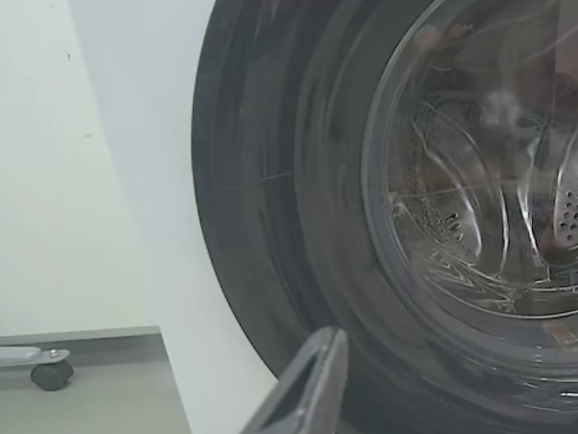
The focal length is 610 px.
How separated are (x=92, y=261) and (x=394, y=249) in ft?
3.19

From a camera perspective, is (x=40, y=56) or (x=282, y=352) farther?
(x=40, y=56)

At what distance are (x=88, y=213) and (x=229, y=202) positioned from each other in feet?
2.99

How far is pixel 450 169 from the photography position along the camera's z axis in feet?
1.42

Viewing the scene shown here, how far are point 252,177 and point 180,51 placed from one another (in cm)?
8.3

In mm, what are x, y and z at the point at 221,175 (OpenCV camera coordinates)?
(-38, -24, 407)

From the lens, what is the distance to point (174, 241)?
0.45m

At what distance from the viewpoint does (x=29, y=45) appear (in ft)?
3.86

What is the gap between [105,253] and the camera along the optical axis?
1.29 metres

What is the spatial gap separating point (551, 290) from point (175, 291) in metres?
0.28

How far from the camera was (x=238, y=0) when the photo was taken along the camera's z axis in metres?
0.38

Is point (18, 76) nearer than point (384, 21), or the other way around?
point (384, 21)

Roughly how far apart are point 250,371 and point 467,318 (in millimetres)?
168

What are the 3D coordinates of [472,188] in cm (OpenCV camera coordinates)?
(13.2, -2.4, 43.6)

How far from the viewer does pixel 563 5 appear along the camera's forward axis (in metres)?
0.37

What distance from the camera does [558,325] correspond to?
43.4 cm

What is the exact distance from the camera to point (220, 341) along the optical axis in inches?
18.27

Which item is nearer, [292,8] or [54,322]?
[292,8]

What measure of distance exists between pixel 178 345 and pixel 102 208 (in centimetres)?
83.0

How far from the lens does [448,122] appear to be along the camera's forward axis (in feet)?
1.38

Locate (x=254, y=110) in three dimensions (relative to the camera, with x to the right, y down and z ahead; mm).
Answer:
(-18, -62, 392)
